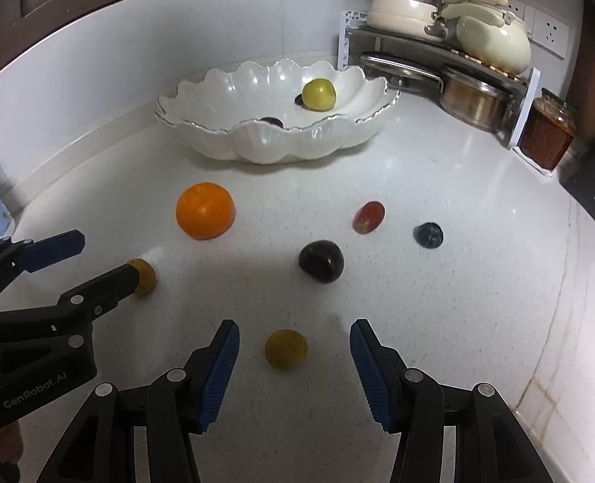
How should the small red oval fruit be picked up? Gently, with a light grip
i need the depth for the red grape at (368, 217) 191 mm
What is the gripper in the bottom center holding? It isn't holding anything; its jaws are open around a small yellowish-brown round fruit on the counter.
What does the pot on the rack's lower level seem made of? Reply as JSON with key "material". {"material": "metal"}
